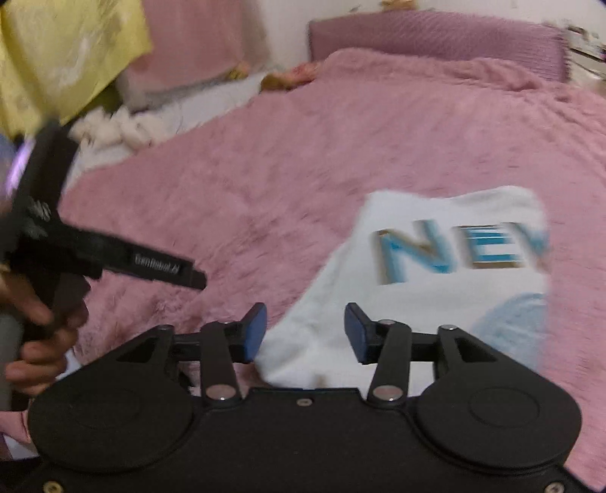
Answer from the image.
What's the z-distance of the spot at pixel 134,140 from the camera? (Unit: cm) Approximately 91.4 cm.
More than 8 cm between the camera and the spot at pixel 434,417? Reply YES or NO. NO.
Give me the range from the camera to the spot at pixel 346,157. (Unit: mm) It's 501 mm away.
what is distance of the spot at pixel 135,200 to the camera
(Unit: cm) About 54.9 cm.
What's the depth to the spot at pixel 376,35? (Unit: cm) The camera is 146.3 cm from the spot at pixel 376,35.
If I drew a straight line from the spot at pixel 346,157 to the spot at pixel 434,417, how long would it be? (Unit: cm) Best guess: 49.7 cm.
